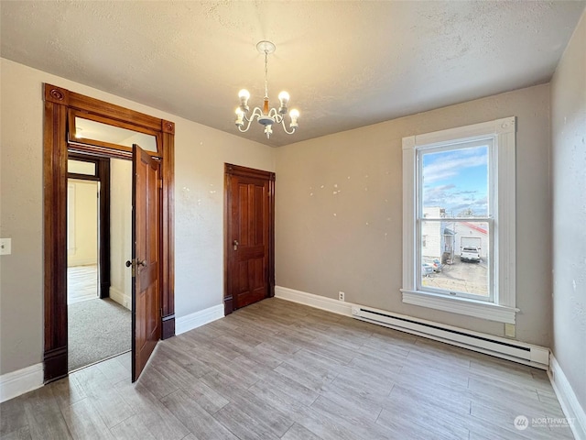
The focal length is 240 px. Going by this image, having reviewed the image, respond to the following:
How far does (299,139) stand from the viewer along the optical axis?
3947 mm

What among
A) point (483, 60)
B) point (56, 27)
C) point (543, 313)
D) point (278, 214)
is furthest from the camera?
point (278, 214)

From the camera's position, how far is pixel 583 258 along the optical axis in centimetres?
155

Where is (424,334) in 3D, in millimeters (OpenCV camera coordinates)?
(1553, 1347, 2848)

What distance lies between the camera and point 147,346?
2.41 m

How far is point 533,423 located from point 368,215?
2293mm

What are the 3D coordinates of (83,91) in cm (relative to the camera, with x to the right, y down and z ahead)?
(-198, -122, 228)

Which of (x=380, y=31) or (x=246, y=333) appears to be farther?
(x=246, y=333)

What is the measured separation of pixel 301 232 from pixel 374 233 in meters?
1.24

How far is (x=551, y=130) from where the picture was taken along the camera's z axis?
2189 mm

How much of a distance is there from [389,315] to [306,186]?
2235 millimetres

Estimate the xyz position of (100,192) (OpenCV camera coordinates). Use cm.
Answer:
(-335, -47, 418)

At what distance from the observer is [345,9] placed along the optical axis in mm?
1453

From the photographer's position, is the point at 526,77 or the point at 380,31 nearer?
the point at 380,31

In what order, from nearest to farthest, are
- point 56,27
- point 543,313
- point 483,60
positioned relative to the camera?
point 56,27 < point 483,60 < point 543,313

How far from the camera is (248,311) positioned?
3682 mm

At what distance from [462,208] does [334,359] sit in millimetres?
2175

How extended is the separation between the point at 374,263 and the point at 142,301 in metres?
2.73

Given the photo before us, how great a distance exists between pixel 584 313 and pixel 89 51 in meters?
3.90

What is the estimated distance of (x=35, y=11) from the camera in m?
1.49

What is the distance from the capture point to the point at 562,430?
1606 mm

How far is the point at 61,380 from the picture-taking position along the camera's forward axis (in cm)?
208
